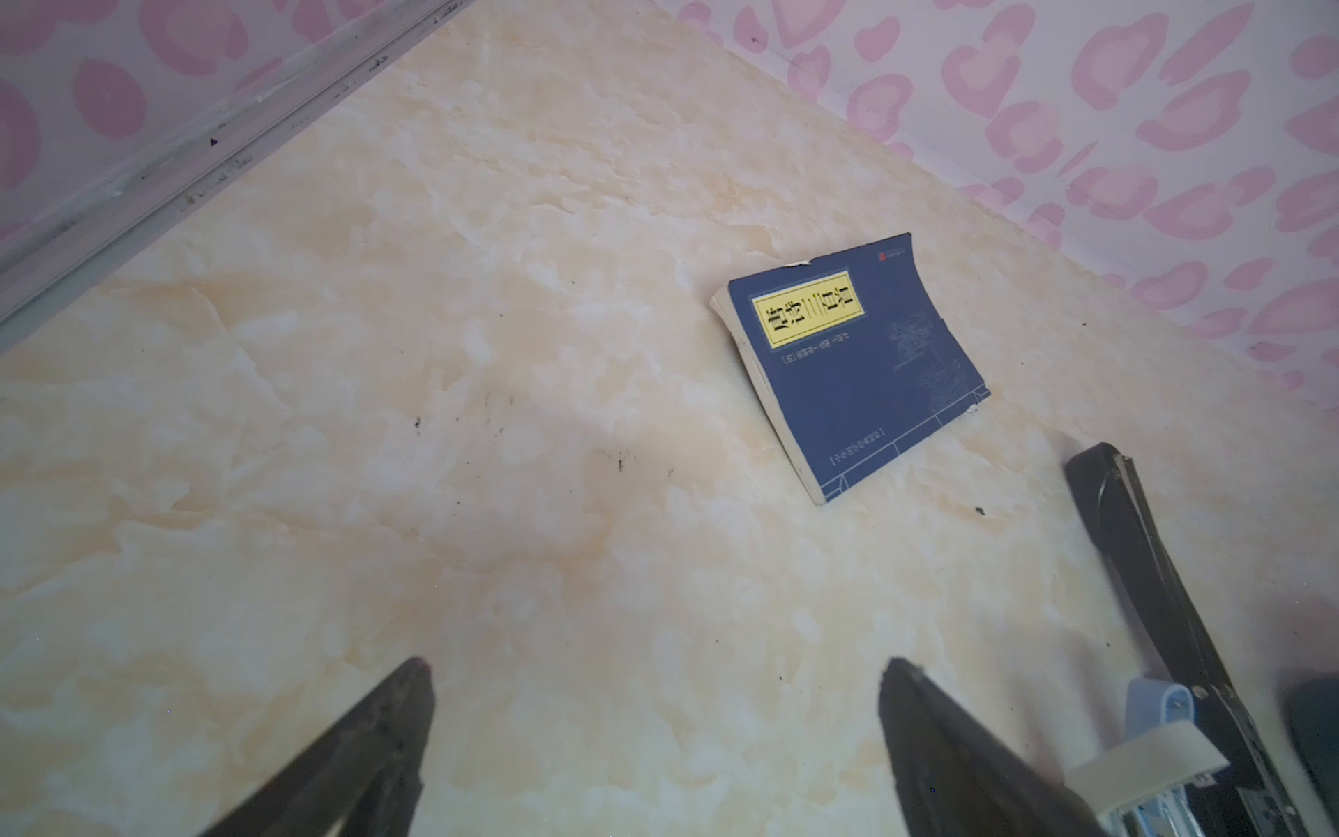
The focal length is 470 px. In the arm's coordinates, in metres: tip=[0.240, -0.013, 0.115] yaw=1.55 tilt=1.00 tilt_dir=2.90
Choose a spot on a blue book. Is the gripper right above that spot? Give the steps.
Blue book: pixel (862, 373)
Where the gripper would land: (558, 691)
Offset right in the picture: about 0.175 m
Offset up in the picture: about 0.164 m
Picture right, in the arm's axes = (cos(yaw), sin(yaw)) = (cos(1.55), sin(1.55)) = (0.021, 1.000)
Picture up, in the arm's axes = (-sin(yaw), cos(yaw)) = (-1.000, 0.021)
Move = offset right * picture right + offset up * picture up = 0.175 * (0.021, 1.000) + 0.164 * (-1.000, 0.021) = (-0.160, 0.178) m
Target = tip + move = (0.240, -0.013) + (-0.160, 0.178) = (0.080, 0.165) m
Length of the move = sqrt((-0.160)^2 + 0.178^2) = 0.239 m
Lined up (within 0.02 m)? 0.239 >= 0.02, so no
